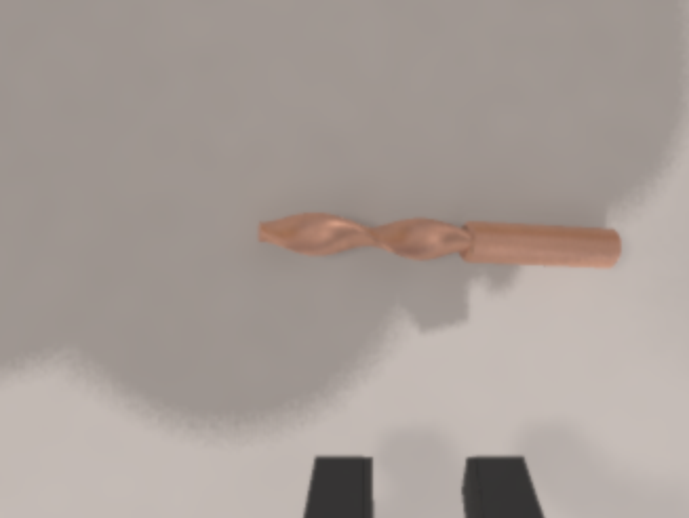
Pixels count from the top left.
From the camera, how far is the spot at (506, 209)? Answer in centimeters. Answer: 15.7 centimetres
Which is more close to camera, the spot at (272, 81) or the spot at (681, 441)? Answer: the spot at (272, 81)
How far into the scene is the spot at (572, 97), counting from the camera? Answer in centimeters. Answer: 15.7 centimetres
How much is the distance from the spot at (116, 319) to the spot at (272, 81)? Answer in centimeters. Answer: 5.5 centimetres
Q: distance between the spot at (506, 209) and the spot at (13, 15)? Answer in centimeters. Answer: 10.0 centimetres
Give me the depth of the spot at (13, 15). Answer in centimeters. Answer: 13.6 centimetres
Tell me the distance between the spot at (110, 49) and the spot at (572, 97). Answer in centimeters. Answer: 9.2 centimetres
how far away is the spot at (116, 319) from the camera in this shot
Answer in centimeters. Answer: 14.4 centimetres
